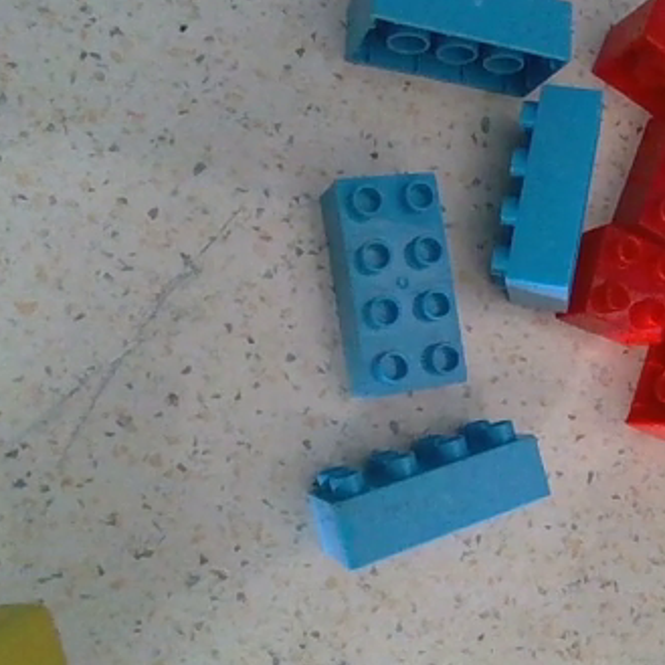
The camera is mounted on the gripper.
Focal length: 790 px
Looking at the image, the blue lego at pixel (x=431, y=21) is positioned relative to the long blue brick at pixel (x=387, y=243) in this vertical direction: up.
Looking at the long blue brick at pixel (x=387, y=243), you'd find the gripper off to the right in this shot.
